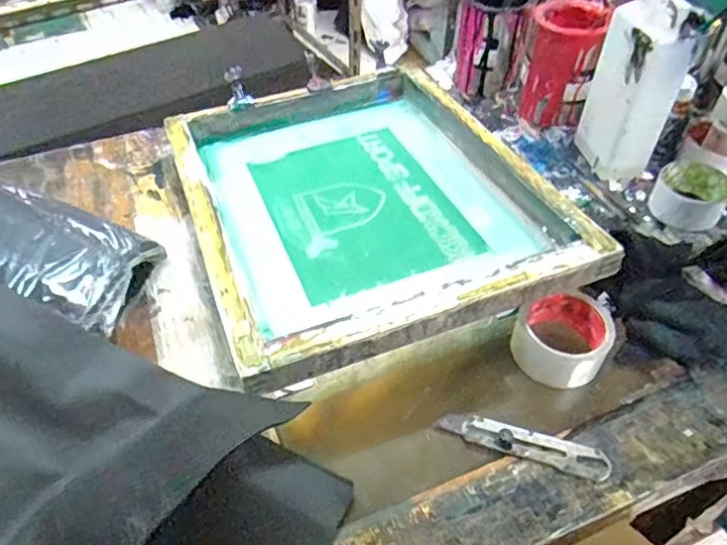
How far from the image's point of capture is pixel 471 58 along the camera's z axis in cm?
89.8

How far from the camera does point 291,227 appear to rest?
0.682 meters

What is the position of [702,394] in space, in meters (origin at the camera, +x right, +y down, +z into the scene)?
(0.336, 0.121, 0.554)

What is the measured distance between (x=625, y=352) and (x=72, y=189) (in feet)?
2.435

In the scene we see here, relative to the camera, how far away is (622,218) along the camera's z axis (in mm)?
723

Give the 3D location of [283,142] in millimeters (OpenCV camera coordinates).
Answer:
(-120, -195, 835)

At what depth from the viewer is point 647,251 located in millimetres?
656

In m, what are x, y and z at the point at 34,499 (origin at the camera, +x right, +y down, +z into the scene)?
(-0.276, 0.191, 0.468)

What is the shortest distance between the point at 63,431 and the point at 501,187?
21.34 inches

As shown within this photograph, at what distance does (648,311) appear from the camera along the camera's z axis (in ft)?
2.024

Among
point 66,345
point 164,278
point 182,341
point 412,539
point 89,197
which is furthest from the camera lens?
point 89,197

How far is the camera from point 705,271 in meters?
0.653

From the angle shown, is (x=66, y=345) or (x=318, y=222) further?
(x=318, y=222)

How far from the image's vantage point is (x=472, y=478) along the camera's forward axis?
503 millimetres

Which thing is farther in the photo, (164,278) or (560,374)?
(164,278)

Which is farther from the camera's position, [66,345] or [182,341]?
[182,341]

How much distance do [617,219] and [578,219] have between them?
0.501 feet

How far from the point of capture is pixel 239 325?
51.6 centimetres

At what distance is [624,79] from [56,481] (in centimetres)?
72.9

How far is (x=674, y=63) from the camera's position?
62.8cm

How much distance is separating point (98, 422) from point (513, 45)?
77.7 centimetres

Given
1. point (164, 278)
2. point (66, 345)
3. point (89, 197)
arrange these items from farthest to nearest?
point (89, 197) > point (164, 278) > point (66, 345)

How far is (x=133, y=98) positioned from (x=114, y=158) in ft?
5.414
